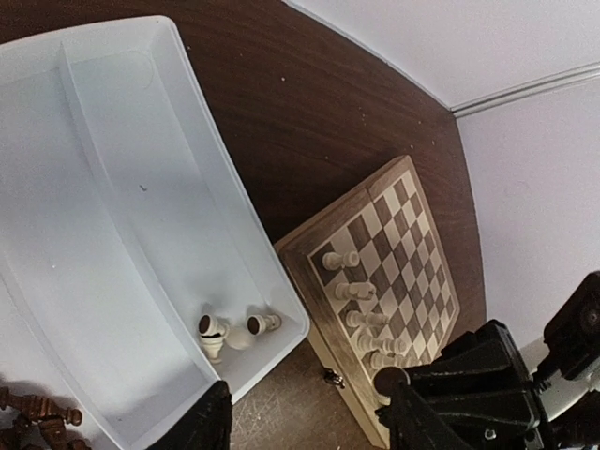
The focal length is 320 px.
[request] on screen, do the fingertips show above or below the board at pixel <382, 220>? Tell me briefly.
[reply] In the image, the fingertips are below the board at pixel <382, 220>.
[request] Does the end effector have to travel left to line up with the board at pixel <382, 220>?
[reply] No
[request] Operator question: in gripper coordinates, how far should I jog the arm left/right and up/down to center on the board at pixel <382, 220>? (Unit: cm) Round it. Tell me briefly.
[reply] Go 8 cm right and 5 cm down.
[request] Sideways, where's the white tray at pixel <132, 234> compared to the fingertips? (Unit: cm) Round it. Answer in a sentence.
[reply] Seen from the wrist camera, the white tray at pixel <132, 234> is offset from the fingertips by 12 cm left.
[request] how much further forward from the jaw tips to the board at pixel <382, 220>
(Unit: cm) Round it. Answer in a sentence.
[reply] In the pointing direction, the distance still to close between the jaws and the board at pixel <382, 220> is 27 cm.
